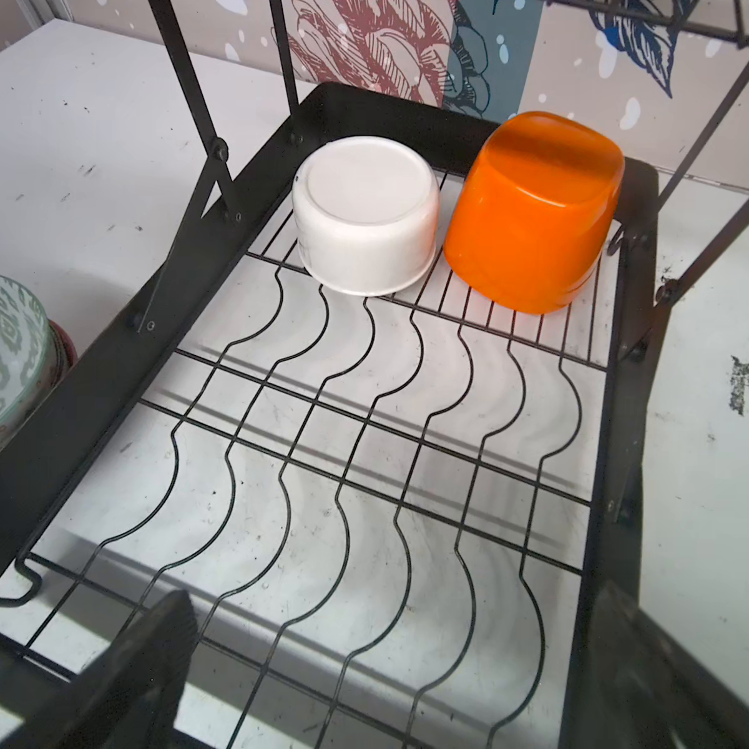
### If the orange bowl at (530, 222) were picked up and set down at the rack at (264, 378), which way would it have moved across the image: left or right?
left

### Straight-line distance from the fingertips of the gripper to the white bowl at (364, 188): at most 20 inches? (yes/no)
yes

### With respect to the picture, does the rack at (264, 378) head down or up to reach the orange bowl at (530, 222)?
up

